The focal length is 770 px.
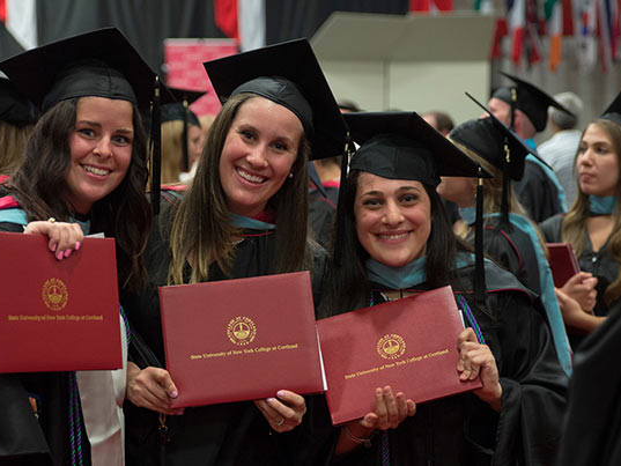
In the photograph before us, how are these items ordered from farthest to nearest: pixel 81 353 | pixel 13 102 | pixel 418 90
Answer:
1. pixel 418 90
2. pixel 13 102
3. pixel 81 353

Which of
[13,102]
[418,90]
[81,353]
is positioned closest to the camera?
[81,353]

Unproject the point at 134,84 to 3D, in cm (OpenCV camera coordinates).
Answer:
(-64, -54, 278)

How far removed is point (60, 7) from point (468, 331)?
9.47m

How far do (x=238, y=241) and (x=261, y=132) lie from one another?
0.40 m

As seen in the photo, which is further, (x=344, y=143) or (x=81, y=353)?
(x=344, y=143)

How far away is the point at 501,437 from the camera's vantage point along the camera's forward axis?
103 inches

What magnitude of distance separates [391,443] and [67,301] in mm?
1221

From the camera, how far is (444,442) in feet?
8.73

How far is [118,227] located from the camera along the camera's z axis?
2.65 meters

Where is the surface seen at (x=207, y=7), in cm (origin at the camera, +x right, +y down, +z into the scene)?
(-148, -324, 1097)

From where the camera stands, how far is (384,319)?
98.8 inches

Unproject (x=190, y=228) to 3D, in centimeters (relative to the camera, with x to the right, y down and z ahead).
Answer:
(-43, -2, 271)

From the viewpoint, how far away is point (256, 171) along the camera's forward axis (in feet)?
8.76

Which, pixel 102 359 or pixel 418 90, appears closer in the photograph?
pixel 102 359

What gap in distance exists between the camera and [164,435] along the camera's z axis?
253cm

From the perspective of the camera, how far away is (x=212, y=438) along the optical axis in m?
2.55

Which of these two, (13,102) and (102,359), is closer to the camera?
(102,359)

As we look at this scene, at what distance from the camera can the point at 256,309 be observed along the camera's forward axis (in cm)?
237

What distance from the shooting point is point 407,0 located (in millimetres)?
11556

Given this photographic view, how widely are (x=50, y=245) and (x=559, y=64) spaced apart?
12.0 m

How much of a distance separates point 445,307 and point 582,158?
2.28 m

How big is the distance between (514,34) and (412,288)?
390 inches
